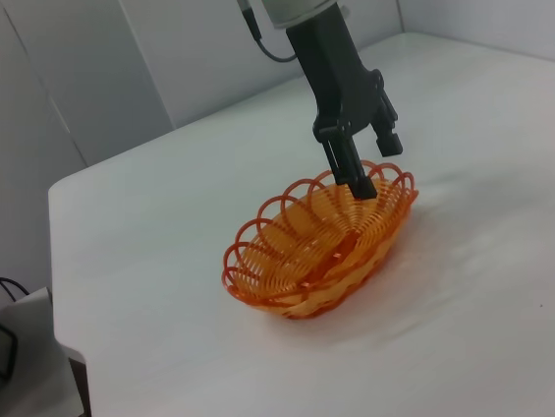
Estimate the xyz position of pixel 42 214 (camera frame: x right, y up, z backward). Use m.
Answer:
(-0.498, -0.014, -1.266)

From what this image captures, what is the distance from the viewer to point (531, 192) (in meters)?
0.48

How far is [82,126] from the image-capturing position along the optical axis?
1.21 m

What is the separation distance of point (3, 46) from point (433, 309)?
1.00 meters

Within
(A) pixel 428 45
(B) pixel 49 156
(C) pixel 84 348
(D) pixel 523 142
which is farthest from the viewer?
(B) pixel 49 156

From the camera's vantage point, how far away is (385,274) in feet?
1.48

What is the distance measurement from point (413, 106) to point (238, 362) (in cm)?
40.6

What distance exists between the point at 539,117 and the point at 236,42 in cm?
46.8

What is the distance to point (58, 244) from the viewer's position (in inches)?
26.61

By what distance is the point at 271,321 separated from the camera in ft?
1.46

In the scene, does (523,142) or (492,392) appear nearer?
(492,392)

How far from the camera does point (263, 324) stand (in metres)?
0.45

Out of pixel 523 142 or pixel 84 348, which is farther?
pixel 523 142

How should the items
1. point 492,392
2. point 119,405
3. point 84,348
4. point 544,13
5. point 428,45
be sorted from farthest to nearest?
point 428,45, point 544,13, point 84,348, point 119,405, point 492,392

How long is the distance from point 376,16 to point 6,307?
2.561 ft

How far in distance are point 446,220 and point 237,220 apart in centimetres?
20.9

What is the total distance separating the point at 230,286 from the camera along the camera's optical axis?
0.41 meters

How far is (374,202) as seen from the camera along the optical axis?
48.9cm

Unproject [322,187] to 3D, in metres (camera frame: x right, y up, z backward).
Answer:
(0.037, 0.017, -0.491)

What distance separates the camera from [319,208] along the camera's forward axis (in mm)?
505

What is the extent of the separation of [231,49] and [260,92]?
0.08 m

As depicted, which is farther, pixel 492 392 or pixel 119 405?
pixel 119 405

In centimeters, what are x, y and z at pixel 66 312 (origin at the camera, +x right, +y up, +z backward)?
(-19.3, -9.5, -54.7)
